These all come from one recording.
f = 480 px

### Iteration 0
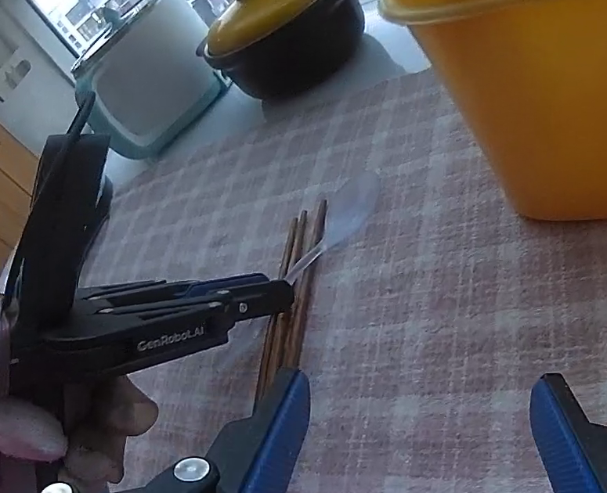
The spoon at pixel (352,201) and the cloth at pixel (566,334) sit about seventeen centimetres from each other.
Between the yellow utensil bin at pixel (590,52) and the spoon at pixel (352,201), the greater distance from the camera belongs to the spoon.
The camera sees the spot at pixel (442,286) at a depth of twenty-four centimetres.
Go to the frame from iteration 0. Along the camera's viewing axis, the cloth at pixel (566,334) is eighteen centimetres out.
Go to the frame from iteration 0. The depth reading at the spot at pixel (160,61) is fifty-one centimetres.

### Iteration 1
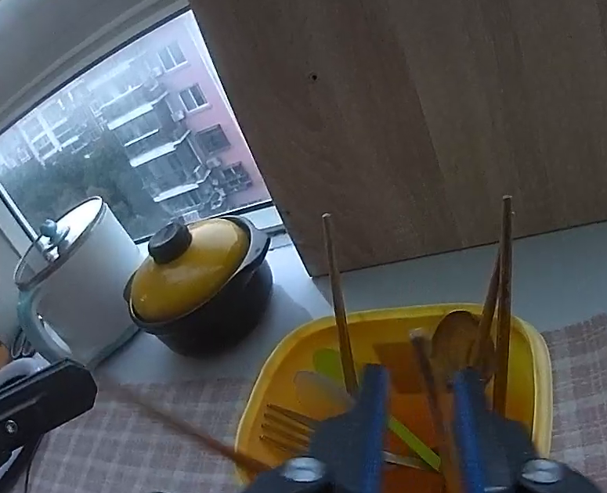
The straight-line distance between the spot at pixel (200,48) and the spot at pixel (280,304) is thirty-two centimetres.
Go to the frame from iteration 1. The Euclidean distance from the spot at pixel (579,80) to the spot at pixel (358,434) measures thirty-seven centimetres.
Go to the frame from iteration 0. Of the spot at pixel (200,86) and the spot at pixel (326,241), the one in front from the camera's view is the spot at pixel (326,241).
